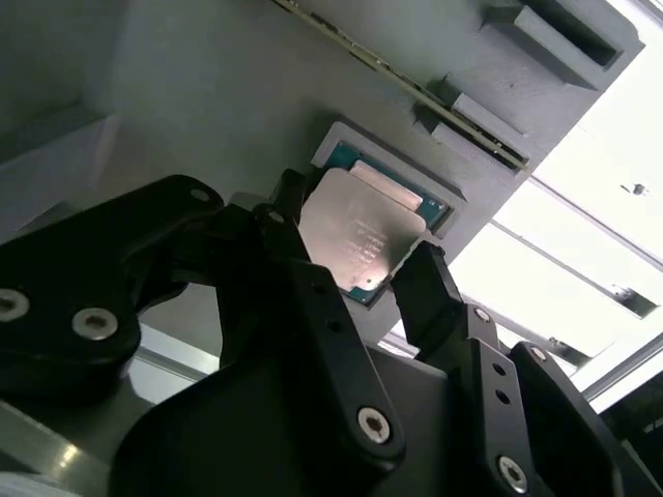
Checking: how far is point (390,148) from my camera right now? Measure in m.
0.150 m.
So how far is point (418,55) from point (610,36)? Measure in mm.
53 mm.
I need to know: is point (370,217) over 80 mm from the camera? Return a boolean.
True
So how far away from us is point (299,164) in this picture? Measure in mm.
155 mm.
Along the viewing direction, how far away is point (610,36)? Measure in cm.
11.0 cm.
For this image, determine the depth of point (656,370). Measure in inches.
8.2 in.
